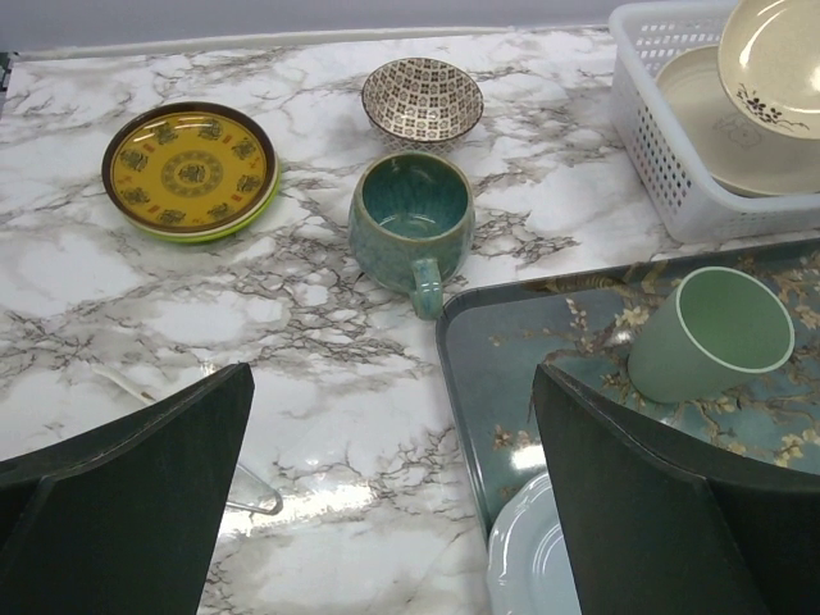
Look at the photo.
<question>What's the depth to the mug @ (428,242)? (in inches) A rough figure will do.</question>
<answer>about 15in</answer>
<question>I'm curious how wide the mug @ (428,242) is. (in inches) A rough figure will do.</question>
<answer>about 4in</answer>
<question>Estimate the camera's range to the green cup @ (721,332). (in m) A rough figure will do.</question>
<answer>about 0.38m</answer>
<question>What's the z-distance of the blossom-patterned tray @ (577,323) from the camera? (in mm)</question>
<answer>about 440mm</answer>
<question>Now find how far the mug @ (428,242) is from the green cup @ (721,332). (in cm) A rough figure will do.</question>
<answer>about 23cm</answer>
